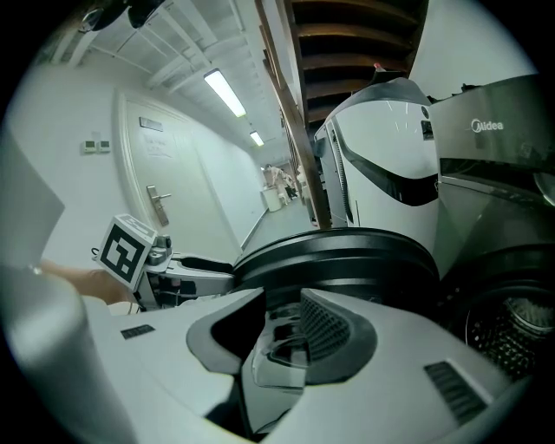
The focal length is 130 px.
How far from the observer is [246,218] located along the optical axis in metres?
2.815

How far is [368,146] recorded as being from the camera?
0.428 meters

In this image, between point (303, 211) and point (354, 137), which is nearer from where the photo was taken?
point (354, 137)

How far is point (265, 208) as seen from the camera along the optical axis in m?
4.561

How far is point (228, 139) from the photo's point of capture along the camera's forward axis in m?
2.881

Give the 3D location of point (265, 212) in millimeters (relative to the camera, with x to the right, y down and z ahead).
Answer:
(-480, -377, 4543)

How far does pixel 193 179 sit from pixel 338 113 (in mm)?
1641

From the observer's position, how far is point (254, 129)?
3518 millimetres

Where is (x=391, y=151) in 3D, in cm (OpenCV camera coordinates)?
(41.6, -27.0, 36.2)

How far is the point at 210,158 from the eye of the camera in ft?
6.228

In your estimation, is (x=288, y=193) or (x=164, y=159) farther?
(x=288, y=193)

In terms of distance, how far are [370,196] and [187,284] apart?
0.664m

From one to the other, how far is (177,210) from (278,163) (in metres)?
4.000

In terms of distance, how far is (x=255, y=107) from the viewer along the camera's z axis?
2.505 m

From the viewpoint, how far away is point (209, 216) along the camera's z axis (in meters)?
1.570

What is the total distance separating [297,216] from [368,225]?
2490 millimetres

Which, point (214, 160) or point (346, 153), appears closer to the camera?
point (346, 153)
